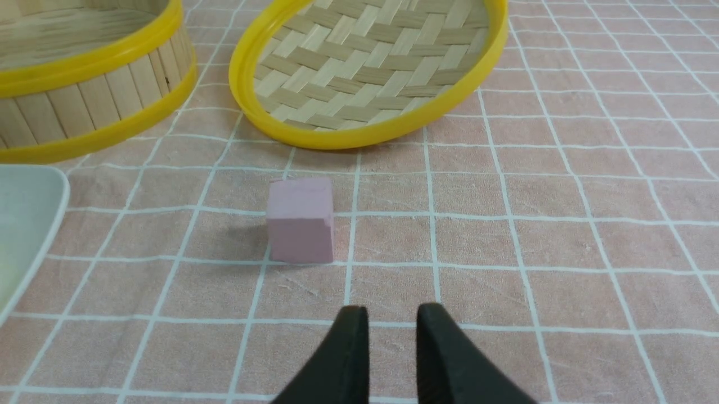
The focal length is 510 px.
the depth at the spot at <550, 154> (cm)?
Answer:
Roughly 36.1 cm.
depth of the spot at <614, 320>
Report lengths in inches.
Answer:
10.1 in from the camera.
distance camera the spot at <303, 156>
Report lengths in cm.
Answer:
I'd estimate 36.0 cm.
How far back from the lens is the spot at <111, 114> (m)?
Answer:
Estimated at 0.364 m.
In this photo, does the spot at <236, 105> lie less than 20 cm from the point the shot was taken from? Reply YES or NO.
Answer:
NO.
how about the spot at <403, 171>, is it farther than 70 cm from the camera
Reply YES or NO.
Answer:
NO.
